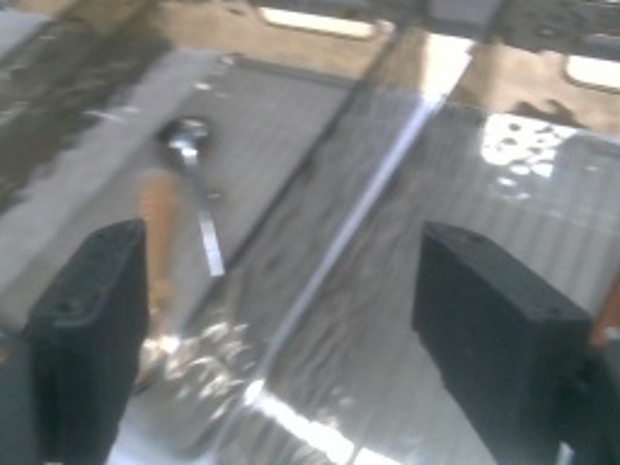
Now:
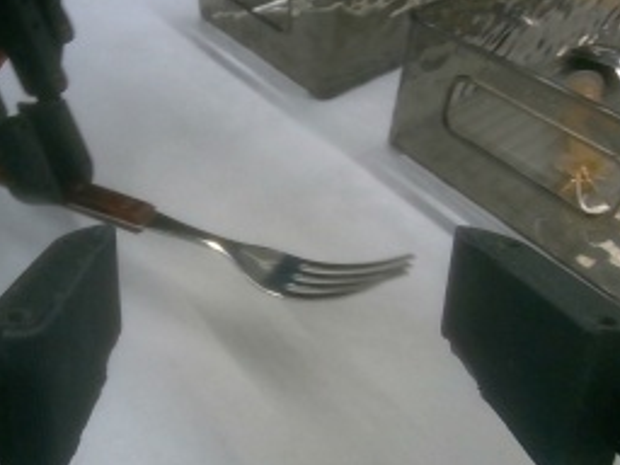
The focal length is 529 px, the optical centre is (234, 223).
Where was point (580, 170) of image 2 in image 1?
hidden
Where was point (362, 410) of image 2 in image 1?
out of view
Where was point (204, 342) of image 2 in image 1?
out of view
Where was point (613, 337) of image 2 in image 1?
on the gripper
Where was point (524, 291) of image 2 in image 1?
on the gripper
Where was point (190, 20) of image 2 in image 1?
out of view
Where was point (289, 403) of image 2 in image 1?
out of view
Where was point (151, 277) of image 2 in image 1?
out of view
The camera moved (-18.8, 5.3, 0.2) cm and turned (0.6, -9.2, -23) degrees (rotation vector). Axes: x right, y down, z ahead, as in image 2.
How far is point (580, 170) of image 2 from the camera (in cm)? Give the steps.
Match in image 1: hidden, so can't triangulate
Estimated depth ≈ 20.9 cm
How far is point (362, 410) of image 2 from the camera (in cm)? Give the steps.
Match in image 1: out of view, so can't triangulate
Estimated depth ≈ 19.6 cm
